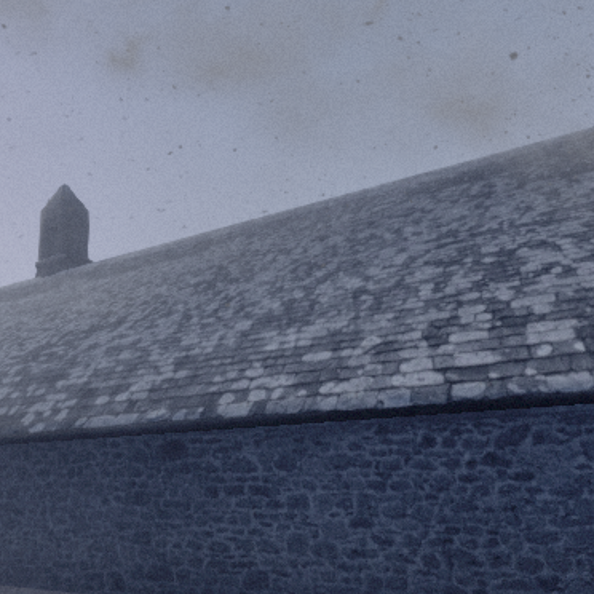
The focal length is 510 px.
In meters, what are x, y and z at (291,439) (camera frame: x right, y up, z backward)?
(-0.10, -2.24, -8.16)

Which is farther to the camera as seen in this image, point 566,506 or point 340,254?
point 340,254

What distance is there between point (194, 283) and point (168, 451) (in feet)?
19.8

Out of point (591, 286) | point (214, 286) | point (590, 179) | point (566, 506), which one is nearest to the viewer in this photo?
point (566, 506)

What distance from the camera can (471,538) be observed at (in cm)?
688

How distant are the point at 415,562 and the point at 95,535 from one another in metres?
5.92

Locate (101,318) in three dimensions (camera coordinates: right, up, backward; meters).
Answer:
(-5.66, -0.60, -14.60)

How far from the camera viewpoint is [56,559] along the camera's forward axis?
9.81 metres

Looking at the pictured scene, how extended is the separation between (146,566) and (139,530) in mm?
571

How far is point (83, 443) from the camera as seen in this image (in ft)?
32.8

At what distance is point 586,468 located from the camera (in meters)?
6.47

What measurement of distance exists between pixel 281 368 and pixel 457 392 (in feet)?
10.4

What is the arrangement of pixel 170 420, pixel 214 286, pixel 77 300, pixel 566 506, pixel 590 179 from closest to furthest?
pixel 566 506 → pixel 170 420 → pixel 590 179 → pixel 214 286 → pixel 77 300

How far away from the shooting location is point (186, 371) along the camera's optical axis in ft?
33.6

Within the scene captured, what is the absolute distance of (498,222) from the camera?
10620mm

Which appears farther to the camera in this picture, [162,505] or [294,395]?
[162,505]

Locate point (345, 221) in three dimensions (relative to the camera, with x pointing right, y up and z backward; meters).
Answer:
(1.32, 2.10, -14.01)

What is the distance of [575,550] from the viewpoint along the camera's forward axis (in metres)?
6.40

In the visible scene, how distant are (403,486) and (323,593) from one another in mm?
1988

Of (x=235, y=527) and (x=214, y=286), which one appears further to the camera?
(x=214, y=286)

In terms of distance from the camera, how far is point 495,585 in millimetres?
6696

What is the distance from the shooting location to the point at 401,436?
746cm

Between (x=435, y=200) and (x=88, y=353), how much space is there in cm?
947
